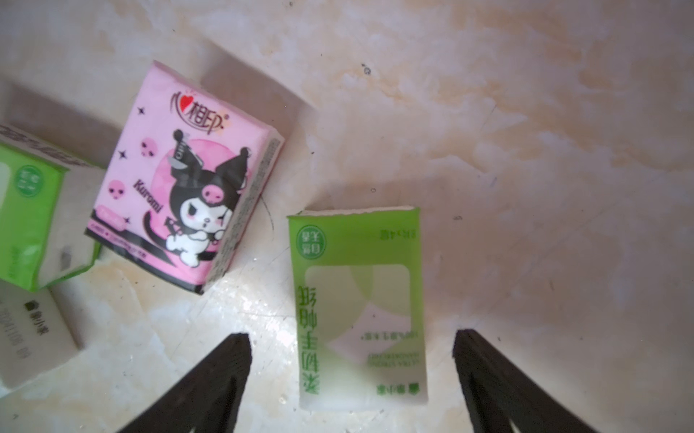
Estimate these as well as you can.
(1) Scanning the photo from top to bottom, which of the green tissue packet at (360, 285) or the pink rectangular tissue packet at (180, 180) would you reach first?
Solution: the pink rectangular tissue packet
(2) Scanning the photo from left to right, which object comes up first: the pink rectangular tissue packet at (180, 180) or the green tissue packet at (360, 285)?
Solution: the pink rectangular tissue packet
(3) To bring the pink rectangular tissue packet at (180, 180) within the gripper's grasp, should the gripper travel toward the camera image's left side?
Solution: yes
